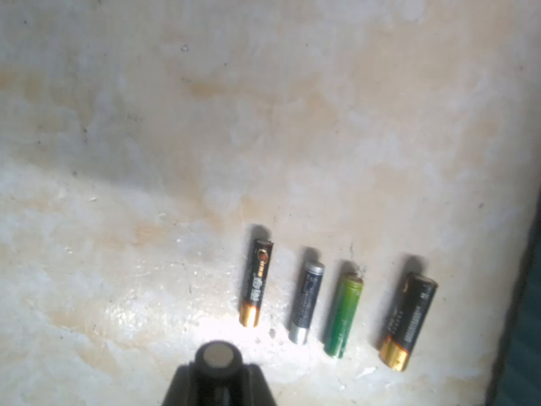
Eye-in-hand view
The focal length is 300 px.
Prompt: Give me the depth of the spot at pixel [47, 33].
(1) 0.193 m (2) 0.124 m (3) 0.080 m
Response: 2

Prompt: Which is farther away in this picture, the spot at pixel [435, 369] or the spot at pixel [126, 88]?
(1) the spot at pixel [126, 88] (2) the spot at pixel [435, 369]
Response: 2

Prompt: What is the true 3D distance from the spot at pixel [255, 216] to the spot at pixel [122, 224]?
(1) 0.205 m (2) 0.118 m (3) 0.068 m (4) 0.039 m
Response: 3

